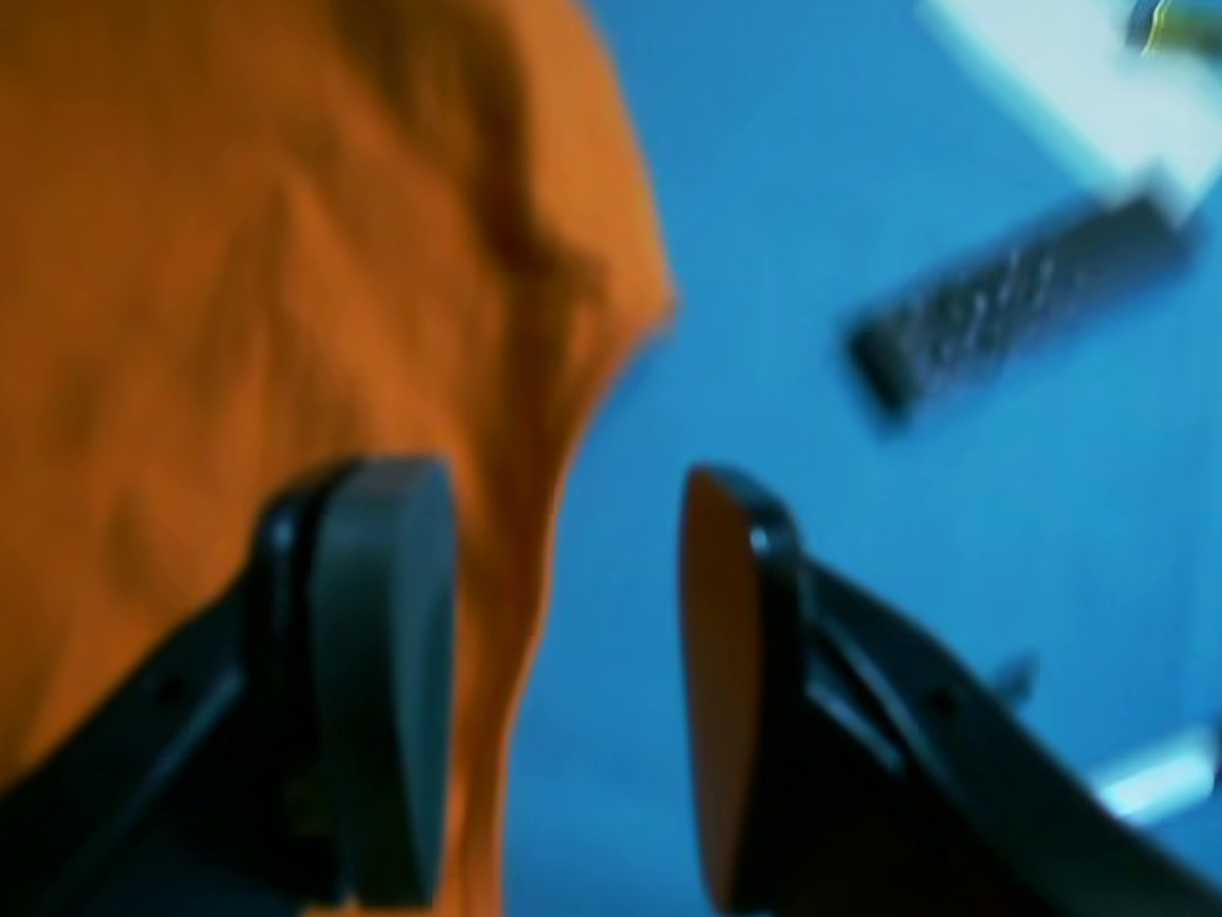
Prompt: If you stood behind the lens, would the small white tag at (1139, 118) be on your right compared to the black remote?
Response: yes

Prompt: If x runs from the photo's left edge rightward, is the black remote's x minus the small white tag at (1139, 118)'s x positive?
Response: no

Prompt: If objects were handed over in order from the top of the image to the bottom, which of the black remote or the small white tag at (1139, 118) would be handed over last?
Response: the black remote

